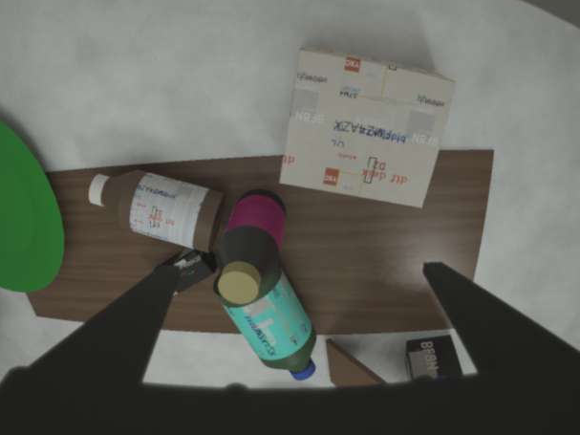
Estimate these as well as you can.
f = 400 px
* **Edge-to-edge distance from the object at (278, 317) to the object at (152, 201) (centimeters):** 3.4 centimeters
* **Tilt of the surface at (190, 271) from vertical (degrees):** 90°
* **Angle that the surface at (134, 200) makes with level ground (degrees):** 30°
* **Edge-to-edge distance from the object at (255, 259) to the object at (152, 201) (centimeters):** 1.1 centimeters
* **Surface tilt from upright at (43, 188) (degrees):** 76°
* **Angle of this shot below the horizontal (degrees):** 62°
